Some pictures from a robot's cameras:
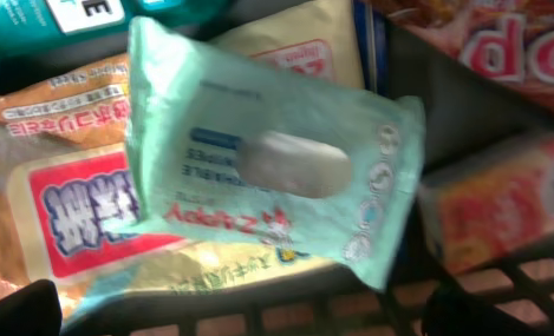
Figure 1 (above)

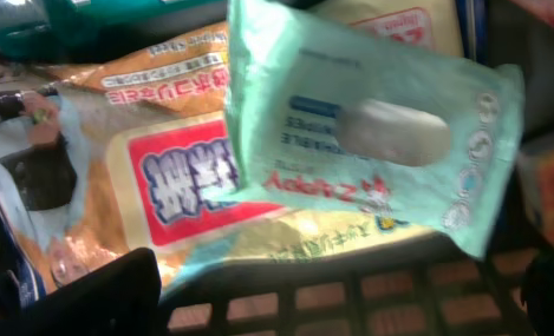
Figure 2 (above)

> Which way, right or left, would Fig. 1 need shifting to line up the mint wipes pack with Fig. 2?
right
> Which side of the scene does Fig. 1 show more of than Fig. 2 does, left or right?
right
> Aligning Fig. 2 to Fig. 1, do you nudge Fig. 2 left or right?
left
